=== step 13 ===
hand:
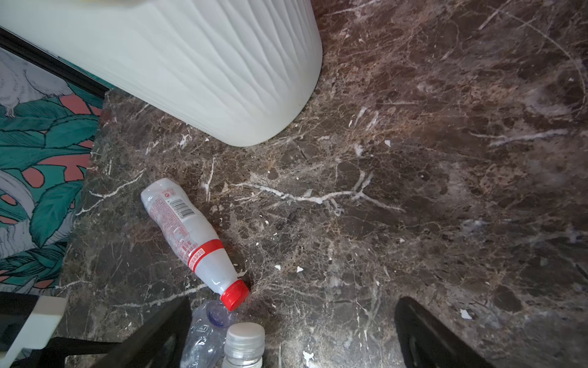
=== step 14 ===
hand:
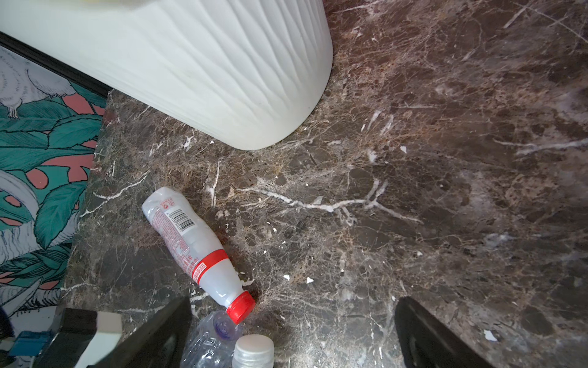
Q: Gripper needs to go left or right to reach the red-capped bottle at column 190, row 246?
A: Left for the red-capped bottle at column 190, row 246.
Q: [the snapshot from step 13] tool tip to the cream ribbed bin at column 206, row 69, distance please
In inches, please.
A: 7.3 inches.
